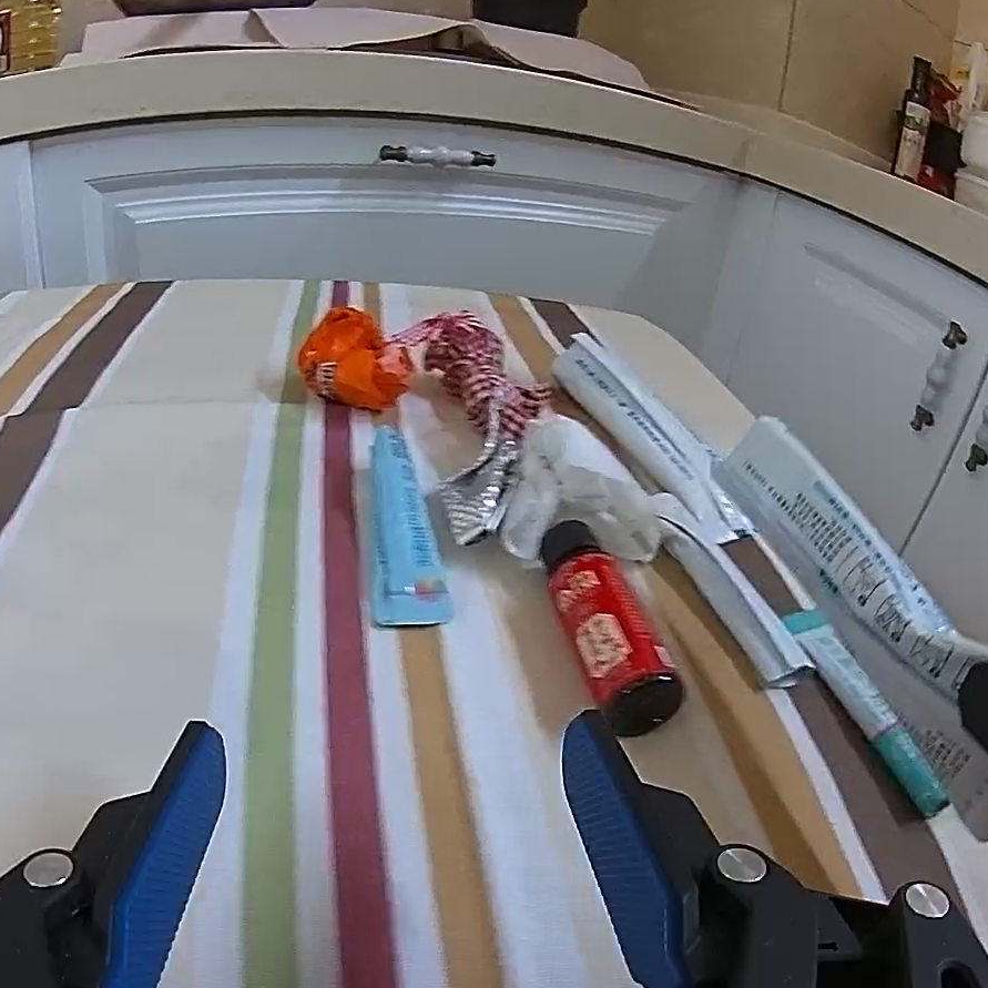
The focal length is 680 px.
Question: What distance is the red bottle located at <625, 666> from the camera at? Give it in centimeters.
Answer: 16 centimeters, roughly.

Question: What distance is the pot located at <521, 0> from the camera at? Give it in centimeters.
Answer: 69 centimeters, roughly.

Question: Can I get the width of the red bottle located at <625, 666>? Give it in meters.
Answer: That'd be about 0.02 meters.

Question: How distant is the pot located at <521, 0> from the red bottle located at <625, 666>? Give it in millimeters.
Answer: 972 millimeters

